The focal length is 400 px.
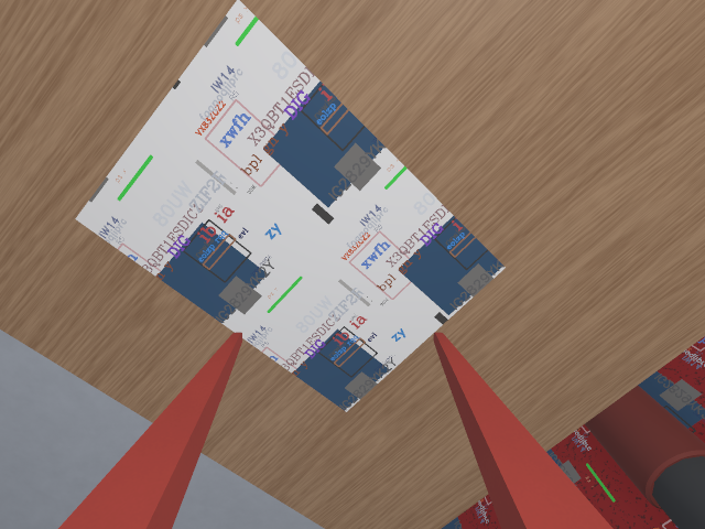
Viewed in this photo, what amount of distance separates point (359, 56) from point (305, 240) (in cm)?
14.7

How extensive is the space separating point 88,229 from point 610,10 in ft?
1.421

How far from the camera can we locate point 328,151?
316mm

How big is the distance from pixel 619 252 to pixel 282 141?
311 millimetres

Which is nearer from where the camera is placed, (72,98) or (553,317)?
(72,98)

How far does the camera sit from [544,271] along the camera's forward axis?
1.196 ft

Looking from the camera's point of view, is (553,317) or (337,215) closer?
(337,215)

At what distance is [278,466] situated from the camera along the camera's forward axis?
426 mm

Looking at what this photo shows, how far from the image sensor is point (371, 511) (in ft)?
1.504

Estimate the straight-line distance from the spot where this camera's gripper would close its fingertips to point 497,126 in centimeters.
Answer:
23.8

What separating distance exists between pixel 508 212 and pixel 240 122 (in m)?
0.230

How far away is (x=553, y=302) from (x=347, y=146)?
0.239 meters

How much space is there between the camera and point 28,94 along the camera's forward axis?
0.948ft

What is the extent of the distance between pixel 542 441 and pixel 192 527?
4.511 feet

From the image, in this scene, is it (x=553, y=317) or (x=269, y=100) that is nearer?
(x=269, y=100)

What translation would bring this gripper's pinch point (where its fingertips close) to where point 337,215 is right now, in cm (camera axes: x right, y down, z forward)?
(-0.7, -7.0, 16.9)

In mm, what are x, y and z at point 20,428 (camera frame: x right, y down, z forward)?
(-971, 478, 1174)

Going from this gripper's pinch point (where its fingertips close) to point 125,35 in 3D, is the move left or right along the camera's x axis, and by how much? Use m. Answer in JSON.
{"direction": "left", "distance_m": 0.153}

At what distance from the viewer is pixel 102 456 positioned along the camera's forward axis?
1.230m

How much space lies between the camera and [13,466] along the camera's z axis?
48.11 inches

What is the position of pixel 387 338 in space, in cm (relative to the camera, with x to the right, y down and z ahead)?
(3.3, 7.0, 37.9)

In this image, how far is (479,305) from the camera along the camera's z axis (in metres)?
0.373

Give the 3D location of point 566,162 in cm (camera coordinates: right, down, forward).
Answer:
(17.6, -8.4, 33.1)

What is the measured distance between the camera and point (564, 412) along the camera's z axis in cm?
42.4
